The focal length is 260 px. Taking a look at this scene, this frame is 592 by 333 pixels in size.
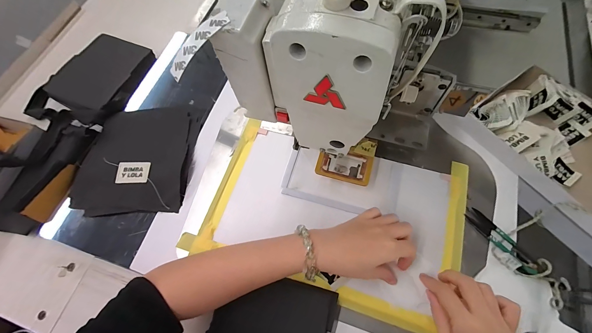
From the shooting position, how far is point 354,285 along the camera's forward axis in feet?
1.144

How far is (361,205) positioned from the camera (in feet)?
1.275

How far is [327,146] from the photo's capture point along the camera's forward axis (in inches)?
12.97

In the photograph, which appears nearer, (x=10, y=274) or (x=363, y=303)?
(x=363, y=303)

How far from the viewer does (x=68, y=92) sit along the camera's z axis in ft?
1.910

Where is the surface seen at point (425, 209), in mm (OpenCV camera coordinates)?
(188, 62, 382)

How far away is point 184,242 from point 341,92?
1.029ft

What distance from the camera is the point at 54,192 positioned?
0.423 m

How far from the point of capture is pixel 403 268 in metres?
0.344

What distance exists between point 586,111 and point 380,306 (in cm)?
43.0

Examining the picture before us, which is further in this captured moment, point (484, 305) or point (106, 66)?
point (106, 66)

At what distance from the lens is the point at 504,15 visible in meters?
0.459

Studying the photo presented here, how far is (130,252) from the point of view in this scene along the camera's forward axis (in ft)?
1.270

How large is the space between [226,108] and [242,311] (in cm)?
33.4

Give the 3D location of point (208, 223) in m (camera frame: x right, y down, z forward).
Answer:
(-0.132, 0.086, 0.396)

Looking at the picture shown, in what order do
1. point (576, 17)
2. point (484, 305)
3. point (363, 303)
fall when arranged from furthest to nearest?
point (576, 17) > point (363, 303) > point (484, 305)

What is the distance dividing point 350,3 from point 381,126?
0.823 feet

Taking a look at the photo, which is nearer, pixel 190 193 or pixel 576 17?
pixel 190 193

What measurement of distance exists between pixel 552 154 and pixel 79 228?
2.396ft

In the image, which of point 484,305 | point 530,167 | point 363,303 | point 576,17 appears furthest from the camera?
point 576,17

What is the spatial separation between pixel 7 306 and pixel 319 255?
0.460 meters

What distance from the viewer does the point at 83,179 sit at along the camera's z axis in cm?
43.0

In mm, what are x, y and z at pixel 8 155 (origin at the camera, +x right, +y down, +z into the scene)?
(-483, -18, 443)
